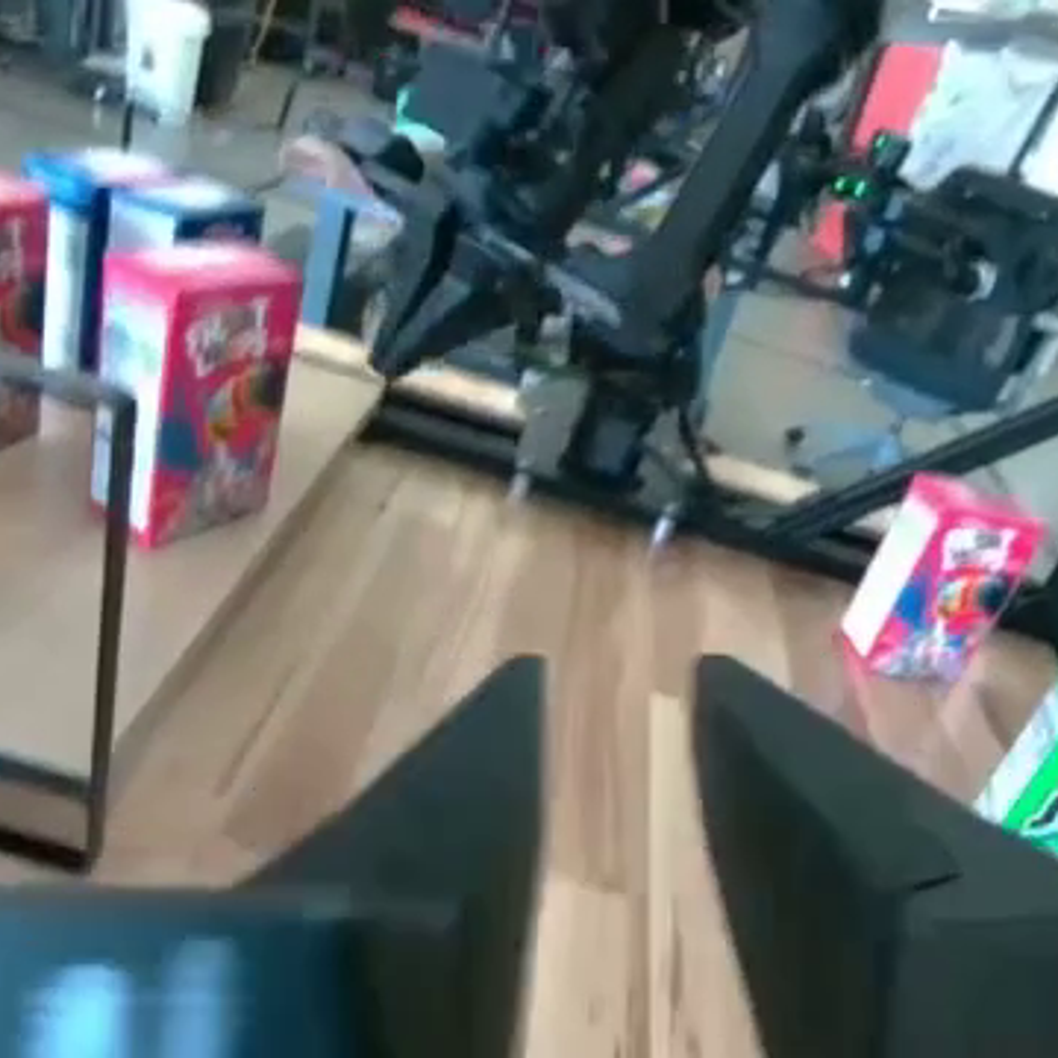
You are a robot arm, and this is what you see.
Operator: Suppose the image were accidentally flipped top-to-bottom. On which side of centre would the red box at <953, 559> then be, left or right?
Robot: right
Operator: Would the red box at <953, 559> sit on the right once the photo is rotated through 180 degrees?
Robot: no
